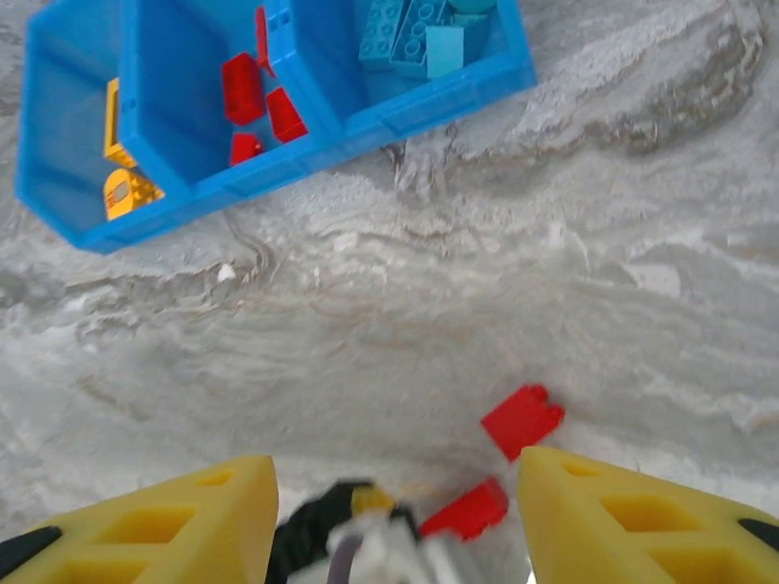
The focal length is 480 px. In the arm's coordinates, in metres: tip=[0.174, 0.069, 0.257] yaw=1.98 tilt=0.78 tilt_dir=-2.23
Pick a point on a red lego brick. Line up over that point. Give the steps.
Red lego brick: pixel (523, 420)
Going straight down, the gripper lands at: (551, 422)
Gap right in the picture ≈ -0.016 m
Gap up in the picture ≈ 0.001 m
Picture right, in the arm's axes = (cos(yaw), sin(yaw)) = (cos(1.98), sin(1.98)) = (-0.398, 0.917)
Picture up, in the arm's axes = (-sin(yaw), cos(yaw)) = (-0.917, -0.398)
Move = gap right × picture right + gap up × picture up = -0.016 × (-0.398, 0.917) + 0.001 × (-0.917, -0.398) = (0.005, -0.015) m
Goal = tip + move = (0.174, 0.069) + (0.005, -0.015) = (0.179, 0.054) m
Distance to move = √(0.005² + (-0.015)²) = 0.016 m
Lined up to begin with (within 0.02 m)? 0.016 < 0.02, so yes
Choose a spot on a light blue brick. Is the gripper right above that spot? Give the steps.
Light blue brick: pixel (382, 18)
Going straight down, the gripper lands at: (551, 422)
Gap right in the picture ≈ -0.107 m
Gap up in the picture ≈ 0.333 m
Picture right, in the arm's axes = (cos(yaw), sin(yaw)) = (cos(1.98), sin(1.98)) = (-0.398, 0.917)
Picture up, in the arm's axes = (-sin(yaw), cos(yaw)) = (-0.917, -0.398)
Move = gap right × picture right + gap up × picture up = -0.107 × (-0.398, 0.917) + 0.333 × (-0.917, -0.398) = (-0.263, -0.231) m
Goal = tip + move = (0.174, 0.069) + (-0.263, -0.231) = (-0.089, -0.162) m
Distance to move = √((-0.263)² + (-0.231)²) = 0.350 m
Lined up (within 0.02 m)? 0.350 ≥ 0.02, so no
